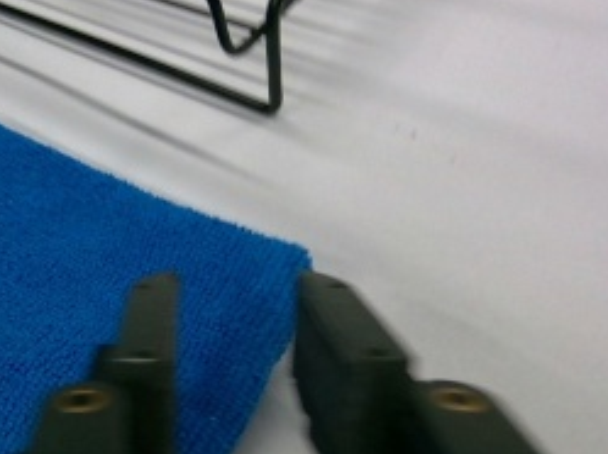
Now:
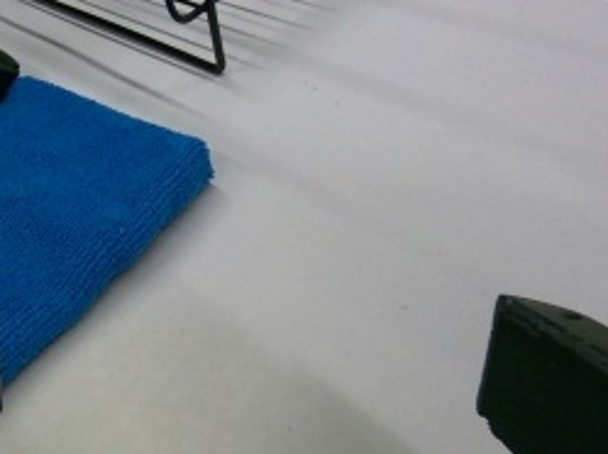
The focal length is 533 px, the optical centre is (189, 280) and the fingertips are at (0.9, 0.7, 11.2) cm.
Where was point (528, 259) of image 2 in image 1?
out of view
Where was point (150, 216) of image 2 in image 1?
[251, 388]
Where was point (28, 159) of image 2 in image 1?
[24, 276]
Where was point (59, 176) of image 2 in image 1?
[83, 310]
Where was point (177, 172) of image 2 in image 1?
[279, 307]
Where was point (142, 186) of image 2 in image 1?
[227, 334]
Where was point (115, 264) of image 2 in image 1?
out of view
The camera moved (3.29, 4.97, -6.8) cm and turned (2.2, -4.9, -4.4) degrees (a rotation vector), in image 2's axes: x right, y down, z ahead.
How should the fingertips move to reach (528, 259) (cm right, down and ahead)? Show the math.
Match in image 1: out of view, so can't triangulate
Depth by eye ≈ 16.2 cm
Right of the camera = (x − centre x) × depth / focal length = (528 − 189) × 16.2 / 533 = 10.3 cm
Down from the camera = (y − centre y) × depth / focal length = (259 − 280) × 16.2 / 533 = -0.6 cm
From the fingertips = (right, down, depth) − fingertips = (10.3, -0.6, 16.2) − (0.9, 0.7, 11.2) = (9.4, -1.3, 5.0) cm
Would closing now pinch that exact spot? no
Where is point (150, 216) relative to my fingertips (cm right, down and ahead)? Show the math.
Match in image 1: (251, 388)
Lens distortion: small
Without the rotation = (251, 388) rotated by (-2.2, 4.9, 4.4) degrees = (289, 417)
Parallax in y = 417 − 216 = 201 px
Pixels from centre = 417 − 280 = 137 px
Depth = (focal length × move down − pixels from centre × move ahead) / parallax = (533 × 4.97 − 137 × (-6.8)) / 201 = (2649.01 − (-931.6)) / 201 = 3580.61 / 201 = 17.8 cm
Right of the camera = (x − centre x) × depth / focal length = (150 − 189) × 17.8 / 533 = -1.3 cm
Down from the camera = (y − centre y) × depth / focal length = (216 − 280) × 17.8 / 533 = -2.1 cm
From the fingertips = (right, down, depth) − fingertips = (-1.3, -2.1, 17.8) − (0.9, 0.7, 11.2) = (-2.2, -2.8, 6.6) cm
Would closing now pinch that exact spot? no
